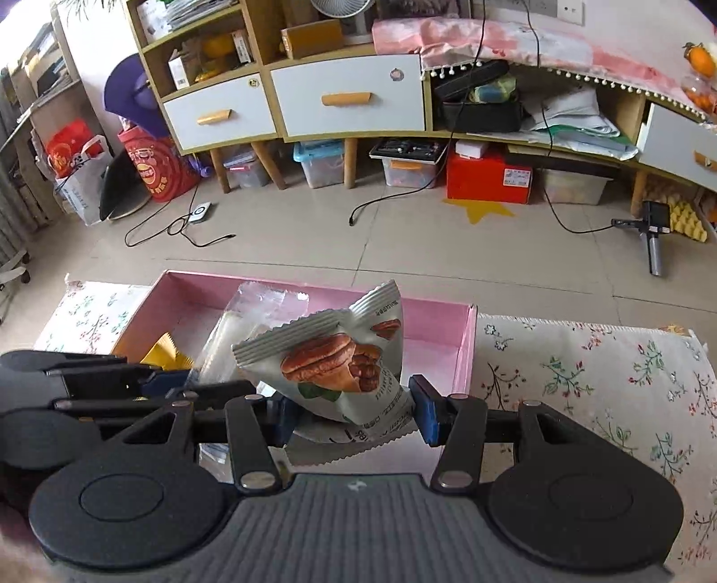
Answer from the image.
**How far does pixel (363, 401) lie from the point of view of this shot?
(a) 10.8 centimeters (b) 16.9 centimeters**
a

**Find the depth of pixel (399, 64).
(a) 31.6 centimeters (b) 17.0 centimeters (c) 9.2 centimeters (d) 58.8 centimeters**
d

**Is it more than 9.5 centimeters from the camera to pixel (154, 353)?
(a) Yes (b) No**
a

